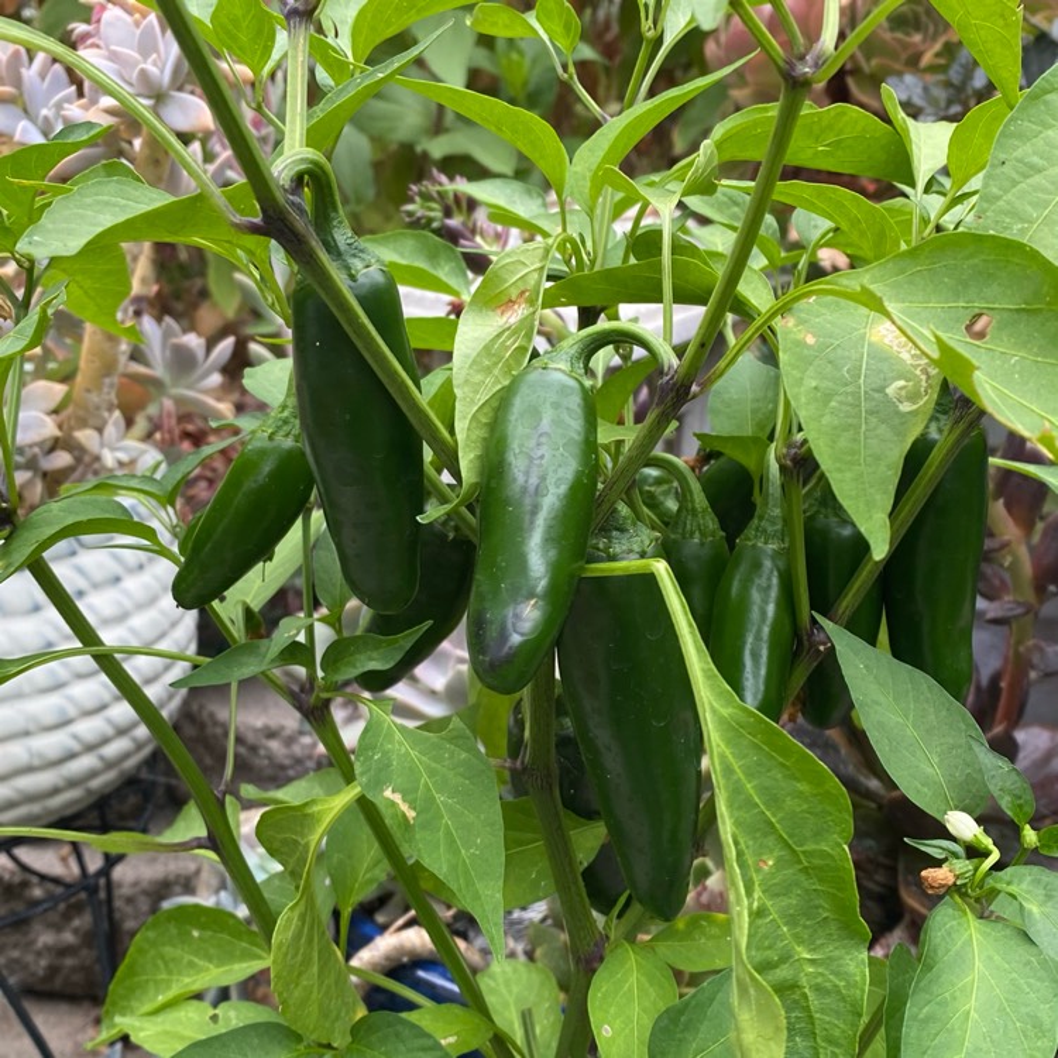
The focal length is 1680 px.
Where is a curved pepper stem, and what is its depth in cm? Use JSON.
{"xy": [605, 337], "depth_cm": 34.7}
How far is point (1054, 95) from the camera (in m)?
0.316
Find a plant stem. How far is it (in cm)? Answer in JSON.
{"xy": [714, 305], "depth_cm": 33.0}
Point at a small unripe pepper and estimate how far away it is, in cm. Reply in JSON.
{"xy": [360, 418], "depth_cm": 34.4}
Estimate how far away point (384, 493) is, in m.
0.353
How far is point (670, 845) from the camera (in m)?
0.380
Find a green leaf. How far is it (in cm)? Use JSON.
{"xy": [494, 346], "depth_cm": 34.1}
